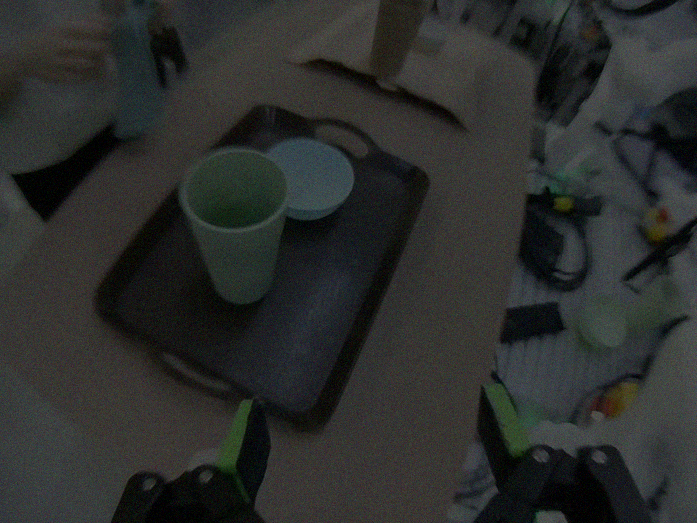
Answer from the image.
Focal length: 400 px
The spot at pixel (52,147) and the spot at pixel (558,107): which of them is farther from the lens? The spot at pixel (558,107), I'd say.
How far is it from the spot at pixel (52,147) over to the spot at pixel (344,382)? I'd say 571 millimeters.
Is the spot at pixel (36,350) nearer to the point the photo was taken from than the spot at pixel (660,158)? Yep.
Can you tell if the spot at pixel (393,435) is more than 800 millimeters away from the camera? Nope.
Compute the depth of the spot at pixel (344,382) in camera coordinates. About 378 millimeters from the camera.
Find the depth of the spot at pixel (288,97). It's about 614 millimeters away.
